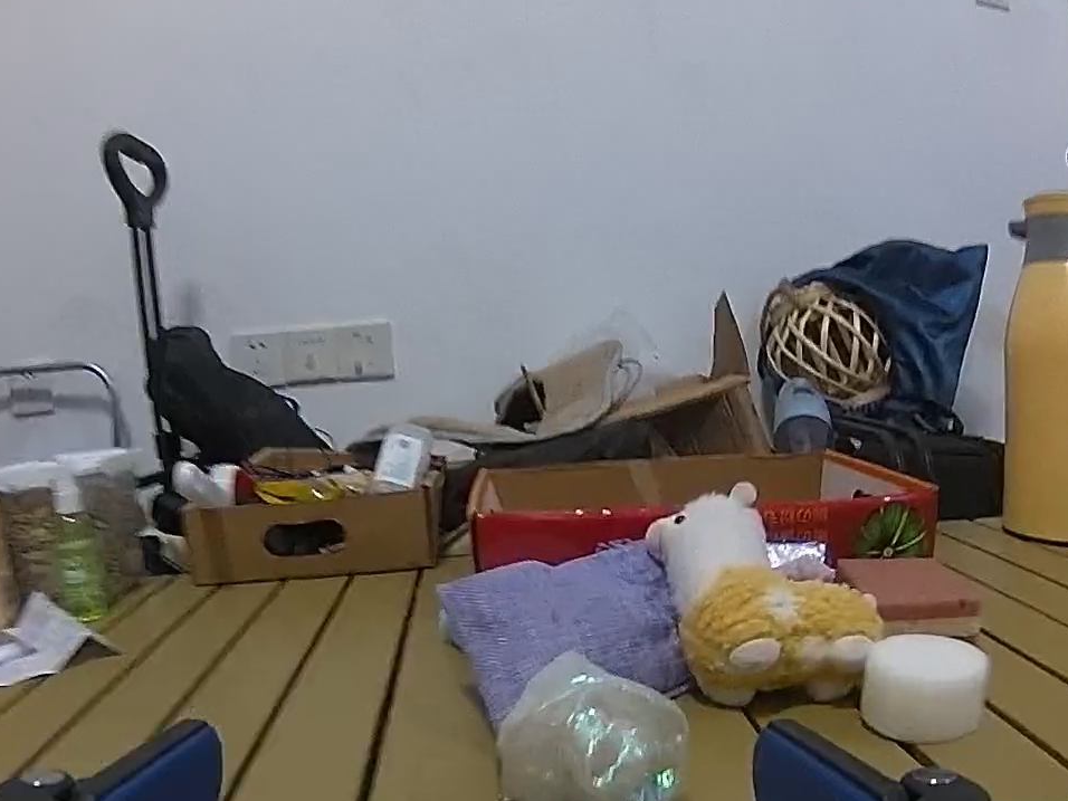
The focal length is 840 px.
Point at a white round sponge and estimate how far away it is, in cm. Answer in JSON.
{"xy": [925, 688], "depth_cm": 32.2}
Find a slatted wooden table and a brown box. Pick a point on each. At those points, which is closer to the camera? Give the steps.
Slatted wooden table: at (316, 671), depth ≈ 48.0 cm
Brown box: at (316, 532), depth ≈ 69.5 cm
Compare the depths: 48.0 < 69.5
Closer: slatted wooden table
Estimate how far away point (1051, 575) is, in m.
0.528
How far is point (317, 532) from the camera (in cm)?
69.5
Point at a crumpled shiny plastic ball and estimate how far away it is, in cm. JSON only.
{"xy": [596, 750], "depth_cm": 26.0}
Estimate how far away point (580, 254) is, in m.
1.241
